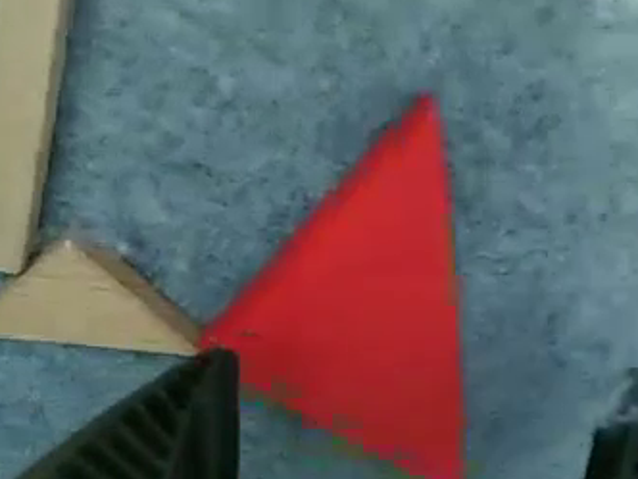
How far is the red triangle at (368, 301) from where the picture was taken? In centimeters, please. 16
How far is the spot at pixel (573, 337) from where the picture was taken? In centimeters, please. 17
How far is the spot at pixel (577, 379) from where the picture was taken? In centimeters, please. 18
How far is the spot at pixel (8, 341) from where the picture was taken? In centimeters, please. 18
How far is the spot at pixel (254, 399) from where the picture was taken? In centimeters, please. 19
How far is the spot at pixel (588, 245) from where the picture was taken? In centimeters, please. 16
